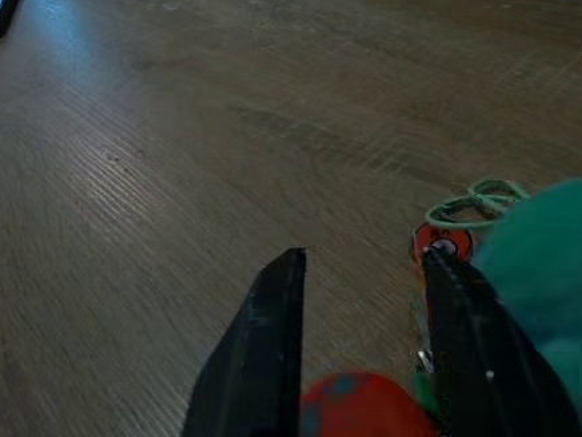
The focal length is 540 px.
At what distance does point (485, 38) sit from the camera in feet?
1.134

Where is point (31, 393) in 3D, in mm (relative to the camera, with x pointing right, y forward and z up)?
(-96, 206, -65)

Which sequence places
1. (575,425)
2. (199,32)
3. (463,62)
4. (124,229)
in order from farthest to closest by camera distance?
(199,32)
(463,62)
(124,229)
(575,425)

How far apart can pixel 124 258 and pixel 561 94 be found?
0.244m

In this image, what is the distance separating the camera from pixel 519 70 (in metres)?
0.310

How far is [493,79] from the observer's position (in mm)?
308

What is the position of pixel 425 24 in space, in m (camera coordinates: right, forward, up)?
(0.095, 0.372, 0.138)

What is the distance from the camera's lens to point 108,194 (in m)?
0.284

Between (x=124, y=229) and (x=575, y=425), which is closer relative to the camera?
(x=575, y=425)

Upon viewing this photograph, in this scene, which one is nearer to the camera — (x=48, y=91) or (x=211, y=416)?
(x=211, y=416)

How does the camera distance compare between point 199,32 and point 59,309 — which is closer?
point 59,309

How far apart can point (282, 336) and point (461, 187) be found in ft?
0.614

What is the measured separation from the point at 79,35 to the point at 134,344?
1.117 feet

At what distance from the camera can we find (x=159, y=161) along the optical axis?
0.301m

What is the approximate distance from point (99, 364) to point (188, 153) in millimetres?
131

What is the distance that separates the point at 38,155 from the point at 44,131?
2.8 cm

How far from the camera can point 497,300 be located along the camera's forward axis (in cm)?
8.8

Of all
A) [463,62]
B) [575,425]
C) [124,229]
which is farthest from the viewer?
[463,62]

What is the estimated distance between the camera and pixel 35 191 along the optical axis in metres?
0.300

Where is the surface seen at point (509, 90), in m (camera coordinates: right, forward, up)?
(0.124, 0.297, 0.073)

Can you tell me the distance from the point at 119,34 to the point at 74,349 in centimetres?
31.1

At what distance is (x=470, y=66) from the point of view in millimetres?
323

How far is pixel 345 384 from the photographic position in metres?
0.169
